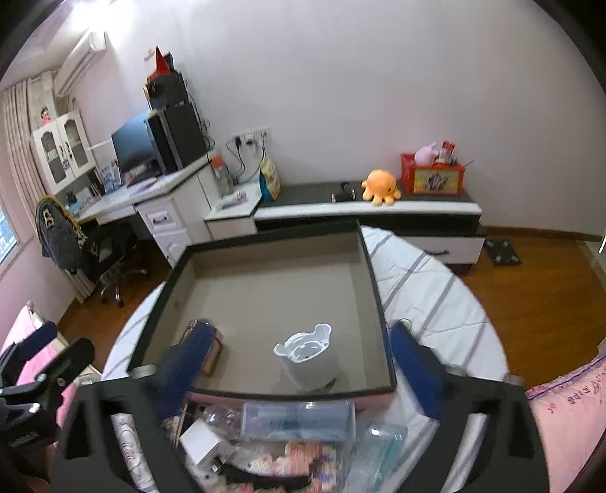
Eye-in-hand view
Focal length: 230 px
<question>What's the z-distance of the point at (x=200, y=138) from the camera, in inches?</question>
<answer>It's 46.7 in away.</answer>
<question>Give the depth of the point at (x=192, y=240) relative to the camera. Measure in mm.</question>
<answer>Approximately 1141 mm.</answer>
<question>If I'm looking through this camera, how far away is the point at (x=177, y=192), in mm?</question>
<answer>Somewhere near 1015 mm.</answer>
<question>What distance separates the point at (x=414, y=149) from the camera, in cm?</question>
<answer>I'd say 110.0 cm.</answer>
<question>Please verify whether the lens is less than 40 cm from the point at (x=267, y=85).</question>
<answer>No</answer>
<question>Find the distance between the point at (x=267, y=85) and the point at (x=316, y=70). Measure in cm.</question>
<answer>It comes to 27.9 cm.</answer>
